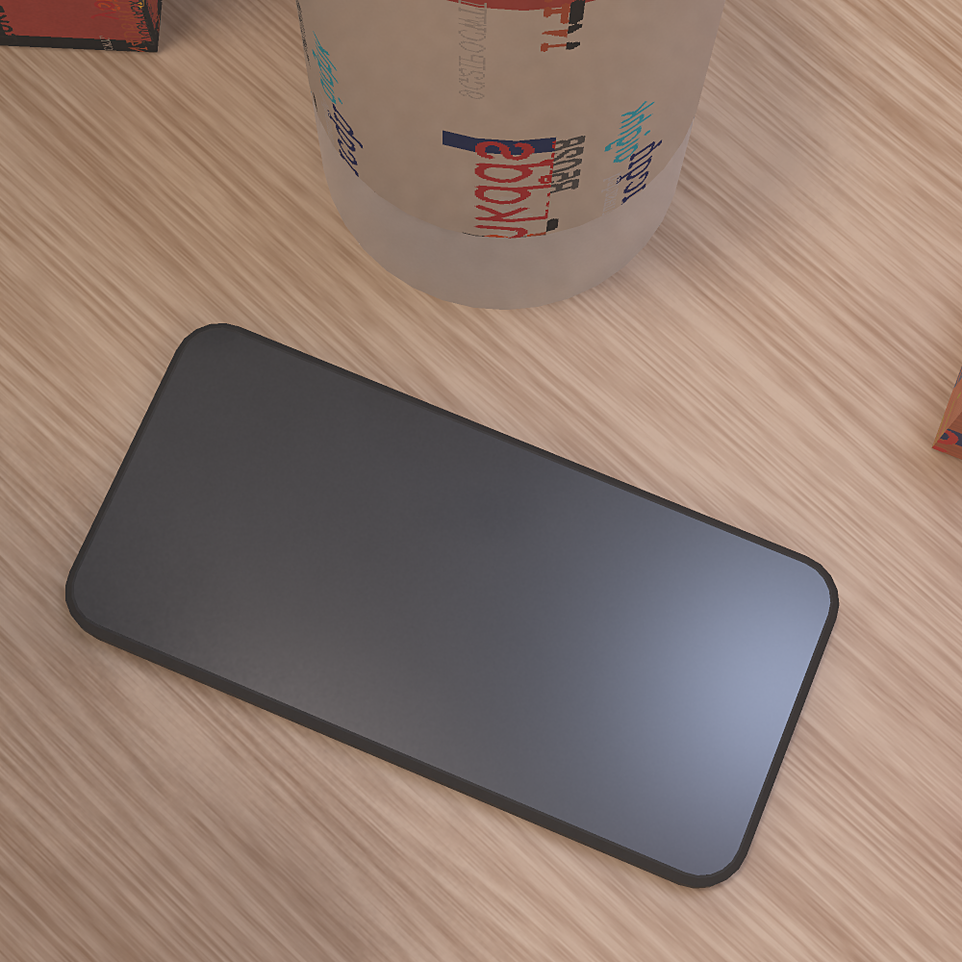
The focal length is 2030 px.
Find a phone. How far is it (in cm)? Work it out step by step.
Pixel: (457, 603)
Opposite edges: (122, 462), (790, 740)
Size in pixels = √((790 - 122)² + (740 - 462)²) = 724 px
Real size ≈ 14.0 cm
Depth = focal length · real size / size in pixels = 2030 · 14.0 / 724 = 39.3 cm
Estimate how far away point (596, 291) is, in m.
0.42
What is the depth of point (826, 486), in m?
0.41
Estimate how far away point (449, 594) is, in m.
0.39
